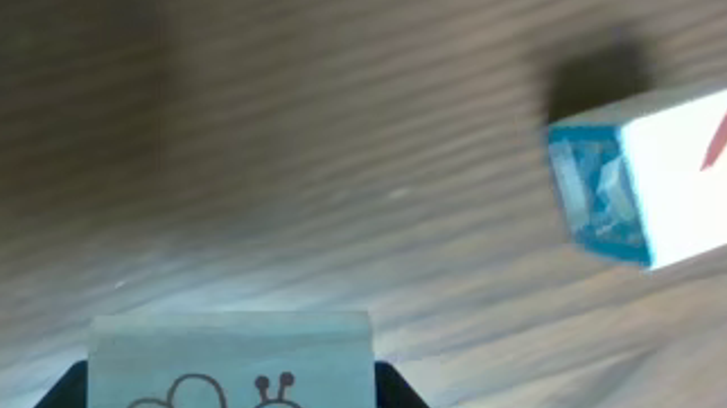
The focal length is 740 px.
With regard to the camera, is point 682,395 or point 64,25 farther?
point 682,395

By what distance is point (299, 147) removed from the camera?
16.5 centimetres

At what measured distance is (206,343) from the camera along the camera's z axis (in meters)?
0.079

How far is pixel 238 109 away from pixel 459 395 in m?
0.085

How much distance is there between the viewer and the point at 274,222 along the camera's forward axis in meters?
0.164

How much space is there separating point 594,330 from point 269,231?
0.274 ft

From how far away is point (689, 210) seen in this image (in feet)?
0.529

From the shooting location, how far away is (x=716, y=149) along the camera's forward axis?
6.37 inches

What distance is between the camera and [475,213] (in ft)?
0.588

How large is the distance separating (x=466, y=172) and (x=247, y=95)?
54 millimetres

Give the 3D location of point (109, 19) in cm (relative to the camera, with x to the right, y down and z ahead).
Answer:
(-5.5, -4.0, 14.9)

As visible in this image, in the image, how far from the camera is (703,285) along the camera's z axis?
0.199m

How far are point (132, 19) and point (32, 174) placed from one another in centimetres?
4.0

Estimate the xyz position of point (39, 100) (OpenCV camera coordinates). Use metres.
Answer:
(-0.069, -0.022, 0.146)

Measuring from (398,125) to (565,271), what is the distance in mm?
54

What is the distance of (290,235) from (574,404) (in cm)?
8.1

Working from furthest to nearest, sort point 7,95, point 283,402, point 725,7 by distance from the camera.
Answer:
point 725,7
point 7,95
point 283,402

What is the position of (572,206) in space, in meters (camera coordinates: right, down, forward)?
(0.047, 0.000, 0.181)

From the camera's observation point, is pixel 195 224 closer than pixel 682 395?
Yes

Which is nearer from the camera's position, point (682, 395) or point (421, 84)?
point (421, 84)

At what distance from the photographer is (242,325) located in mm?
81

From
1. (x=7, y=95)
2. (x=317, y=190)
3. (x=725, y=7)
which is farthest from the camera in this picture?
(x=725, y=7)

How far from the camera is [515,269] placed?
0.183 meters
